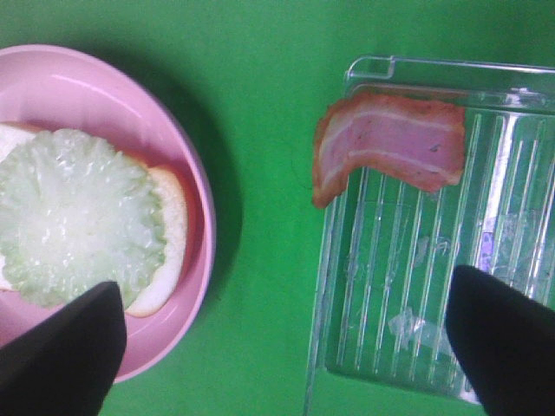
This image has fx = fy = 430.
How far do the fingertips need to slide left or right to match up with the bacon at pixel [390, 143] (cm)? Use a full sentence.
With respect to the gripper tips, the lateral displacement of the bacon at pixel [390, 143] is 6.4 centimeters to the right.

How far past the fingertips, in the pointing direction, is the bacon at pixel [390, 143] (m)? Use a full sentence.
Moving straight along its axis, the tool tip reaches the level of the bacon at pixel [390, 143] after 0.128 meters.

